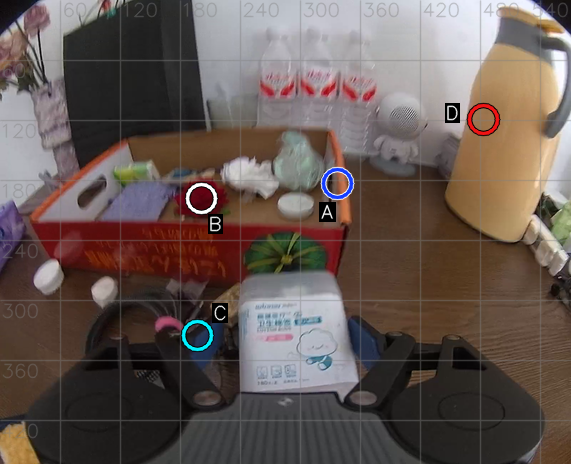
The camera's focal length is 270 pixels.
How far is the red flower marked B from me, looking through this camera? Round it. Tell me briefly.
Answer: Maybe 0.28 m.
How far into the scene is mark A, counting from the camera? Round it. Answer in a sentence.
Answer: I'd estimate 0.22 m.
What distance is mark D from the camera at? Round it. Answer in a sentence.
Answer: That's 0.22 m.
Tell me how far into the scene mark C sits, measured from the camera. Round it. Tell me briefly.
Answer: Somewhere near 0.10 m.
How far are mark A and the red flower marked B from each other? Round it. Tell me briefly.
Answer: About 0.15 m, straight-line.
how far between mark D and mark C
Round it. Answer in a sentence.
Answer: I'd say 0.36 m.
